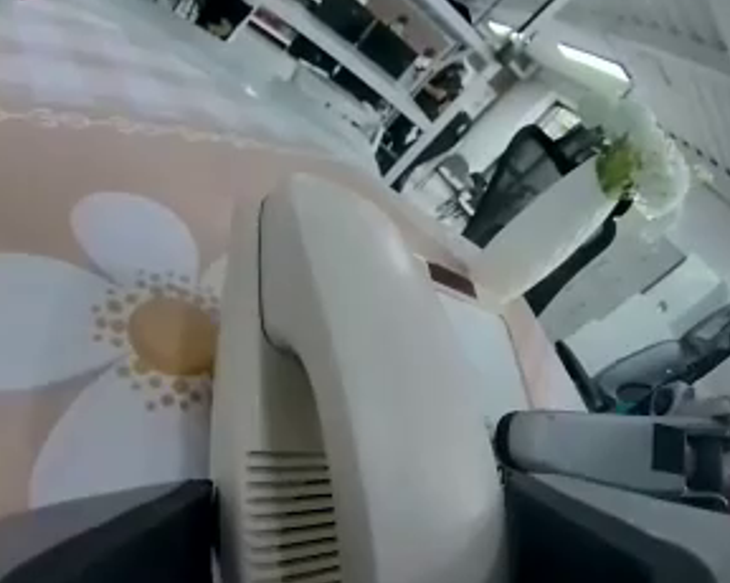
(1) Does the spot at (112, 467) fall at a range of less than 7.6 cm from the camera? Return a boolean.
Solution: False
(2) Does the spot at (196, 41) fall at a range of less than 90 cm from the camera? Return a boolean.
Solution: False
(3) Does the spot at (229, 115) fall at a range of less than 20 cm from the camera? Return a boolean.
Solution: False
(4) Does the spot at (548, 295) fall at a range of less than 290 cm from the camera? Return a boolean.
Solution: True
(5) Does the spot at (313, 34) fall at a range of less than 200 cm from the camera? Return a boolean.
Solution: True
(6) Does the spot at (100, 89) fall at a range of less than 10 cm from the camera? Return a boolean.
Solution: False
